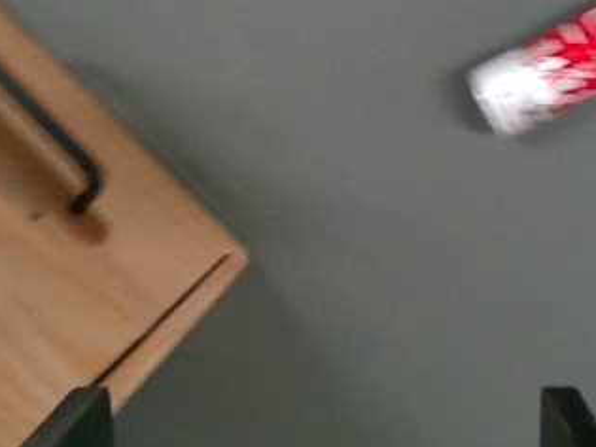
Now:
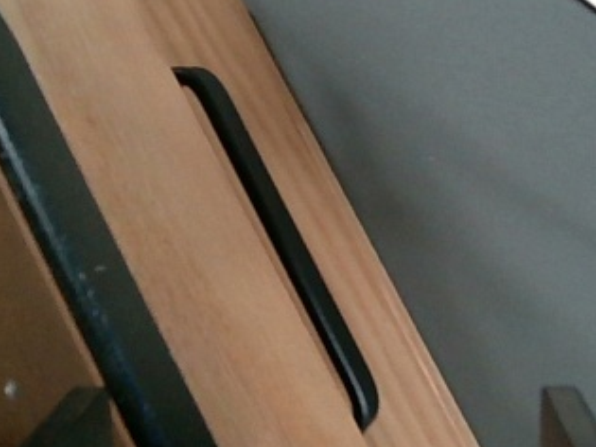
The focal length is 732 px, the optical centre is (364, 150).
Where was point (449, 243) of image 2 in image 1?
[154, 99]
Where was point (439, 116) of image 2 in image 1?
[119, 12]
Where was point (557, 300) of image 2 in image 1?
[233, 113]
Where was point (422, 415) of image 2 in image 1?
[161, 212]
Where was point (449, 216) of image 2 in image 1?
[148, 80]
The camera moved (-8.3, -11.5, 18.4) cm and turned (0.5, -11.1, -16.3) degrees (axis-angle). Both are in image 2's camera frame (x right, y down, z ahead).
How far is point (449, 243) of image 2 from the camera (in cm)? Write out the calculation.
Same point in image 1: (154, 99)
Lens distortion: small
Without the rotation = (154, 99) rotated by (-0.5, 11.1, 16.3) degrees = (320, 72)
Parallax in y = 72 − 243 = -171 px
Pixels from centre = 72 − 150 = -78 px
Depth = (focal length × move down − pixels from centre × move ahead) ÷ parallax = (732 × (-11.5) − (-78) × 18.4) ÷ (-171) = (-8418 − (-1435.2)) ÷ (-171) = -6982.8 ÷ (-171) = 40.8 cm
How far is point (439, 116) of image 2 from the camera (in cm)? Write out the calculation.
Same point in image 1: (119, 12)
Lens distortion: small
Without the rotation = (119, 12) rotated by (-0.5, 11.1, 16.3) degrees = (312, -17)
Parallax in y = -17 − 116 = -133 px
Pixels from centre = -17 − 150 = -167 px
Depth = (focal length × move down − pixels from centre × move ahead) ÷ parallax = (732 × (-11.5) − (-167) × 18.4) ÷ (-133) = (-8418 − (-3072.8)) ÷ (-133) = -5345.2 ÷ (-133) = 40.2 cm
